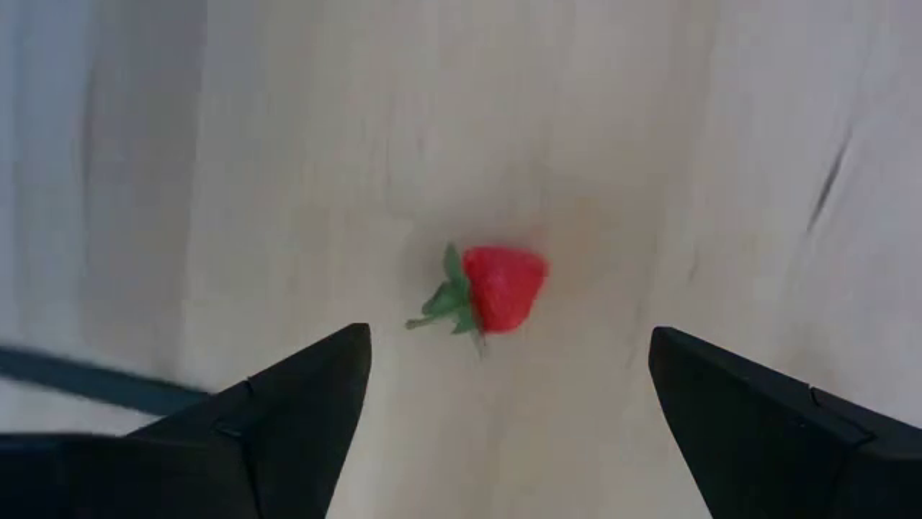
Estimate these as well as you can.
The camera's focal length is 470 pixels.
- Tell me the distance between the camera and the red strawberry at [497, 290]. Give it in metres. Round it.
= 0.17
